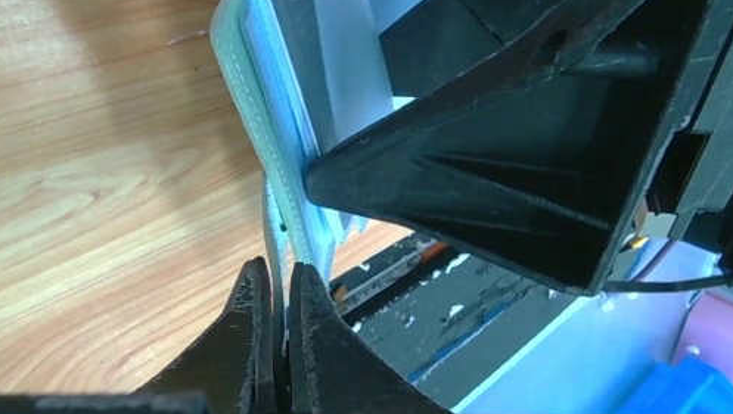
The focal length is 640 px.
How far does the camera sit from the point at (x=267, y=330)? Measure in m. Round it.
Estimated at 0.10 m.

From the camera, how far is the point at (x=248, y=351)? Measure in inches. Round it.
Maybe 4 in.

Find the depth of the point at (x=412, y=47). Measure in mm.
That's 217 mm.

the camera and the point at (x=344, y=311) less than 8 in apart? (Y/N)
N

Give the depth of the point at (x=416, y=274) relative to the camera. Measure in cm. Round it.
About 33 cm from the camera.

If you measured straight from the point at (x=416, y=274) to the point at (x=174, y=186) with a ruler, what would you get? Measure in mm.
About 166 mm apart.

